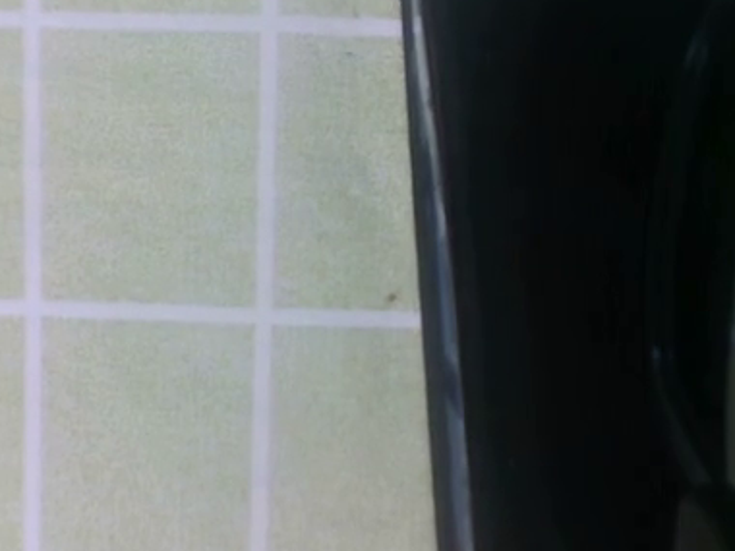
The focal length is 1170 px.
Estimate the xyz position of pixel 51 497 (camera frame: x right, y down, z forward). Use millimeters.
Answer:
(-55, 39, 201)

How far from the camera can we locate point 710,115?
0.182m

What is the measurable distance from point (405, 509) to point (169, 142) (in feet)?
0.243

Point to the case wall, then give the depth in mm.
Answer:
[534, 265], 185 mm

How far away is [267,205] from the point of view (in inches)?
7.83

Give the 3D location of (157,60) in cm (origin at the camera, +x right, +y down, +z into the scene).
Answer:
(-3.5, -3.6, 19.9)

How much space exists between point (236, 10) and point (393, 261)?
49 mm

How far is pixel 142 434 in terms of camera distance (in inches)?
7.88

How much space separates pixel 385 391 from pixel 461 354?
1.6cm

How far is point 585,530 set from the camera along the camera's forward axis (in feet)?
0.604

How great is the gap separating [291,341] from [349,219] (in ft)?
0.075

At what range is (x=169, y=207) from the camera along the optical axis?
19.9 centimetres

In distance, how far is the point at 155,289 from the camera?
0.199 m

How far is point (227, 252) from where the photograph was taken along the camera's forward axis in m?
0.199

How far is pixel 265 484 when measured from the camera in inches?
7.85
